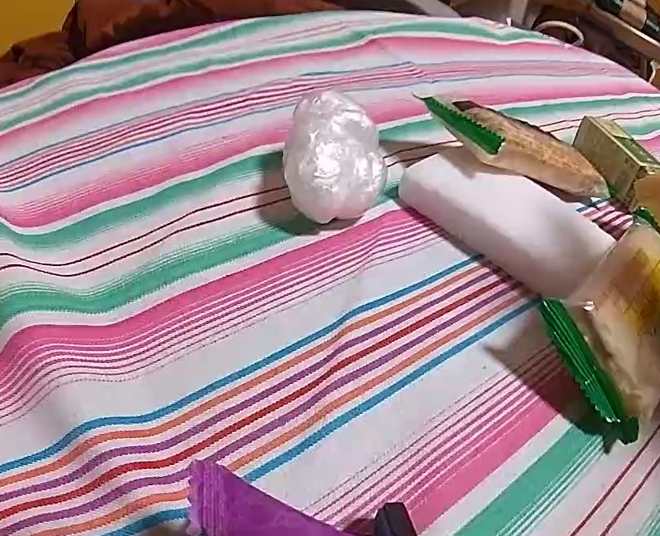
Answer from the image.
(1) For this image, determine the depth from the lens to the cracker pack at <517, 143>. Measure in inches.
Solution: Its depth is about 8.7 inches.
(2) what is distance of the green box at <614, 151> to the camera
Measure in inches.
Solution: Maybe 10.7 inches.
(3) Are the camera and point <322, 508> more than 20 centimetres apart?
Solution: no
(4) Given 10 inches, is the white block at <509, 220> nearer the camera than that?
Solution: yes
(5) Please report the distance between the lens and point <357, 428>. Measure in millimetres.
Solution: Estimated at 139 millimetres.
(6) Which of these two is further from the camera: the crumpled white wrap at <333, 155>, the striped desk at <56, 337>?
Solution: The crumpled white wrap, I'd say.
